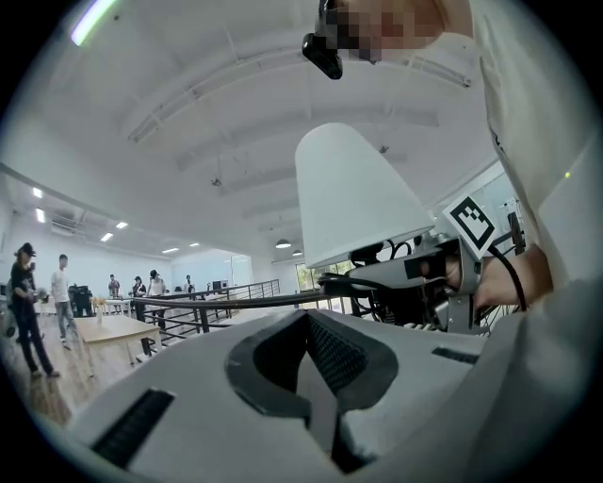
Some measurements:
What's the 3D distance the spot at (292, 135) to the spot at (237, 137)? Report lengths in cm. 107
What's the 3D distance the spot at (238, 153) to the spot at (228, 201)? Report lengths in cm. 192
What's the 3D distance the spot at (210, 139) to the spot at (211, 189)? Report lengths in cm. 161
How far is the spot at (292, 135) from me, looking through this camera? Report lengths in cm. 248
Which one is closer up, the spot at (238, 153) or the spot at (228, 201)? spot at (238, 153)
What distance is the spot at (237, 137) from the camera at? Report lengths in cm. 224
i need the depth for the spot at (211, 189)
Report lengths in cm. 341
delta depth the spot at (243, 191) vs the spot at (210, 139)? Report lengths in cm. 179
